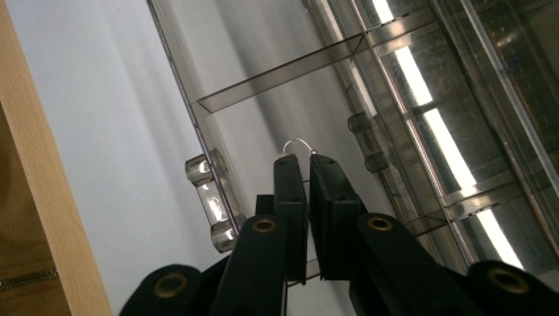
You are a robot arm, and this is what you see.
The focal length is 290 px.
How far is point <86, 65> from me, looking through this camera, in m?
0.189
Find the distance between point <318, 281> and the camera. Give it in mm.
180
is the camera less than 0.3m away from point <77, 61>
yes
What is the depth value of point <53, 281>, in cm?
20.2
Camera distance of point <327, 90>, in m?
0.190
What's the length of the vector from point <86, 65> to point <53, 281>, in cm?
15.4
